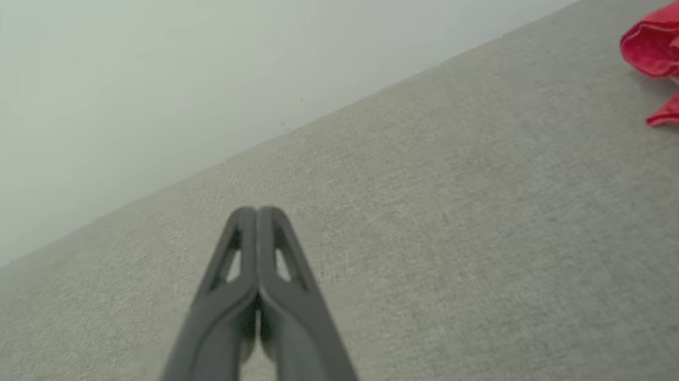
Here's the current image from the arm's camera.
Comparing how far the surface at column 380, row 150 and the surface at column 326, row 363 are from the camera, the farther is the surface at column 380, row 150.
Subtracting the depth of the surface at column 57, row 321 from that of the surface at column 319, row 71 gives 27.7 cm.
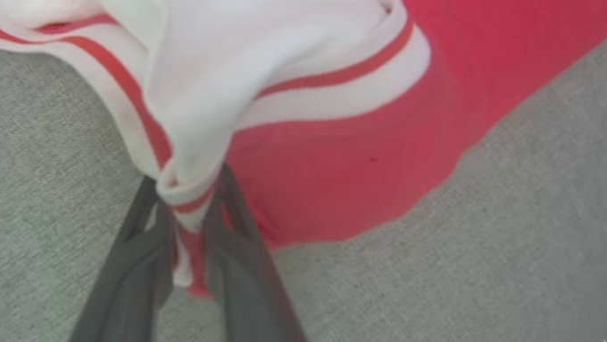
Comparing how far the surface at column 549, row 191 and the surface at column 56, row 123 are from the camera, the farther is the surface at column 549, row 191.
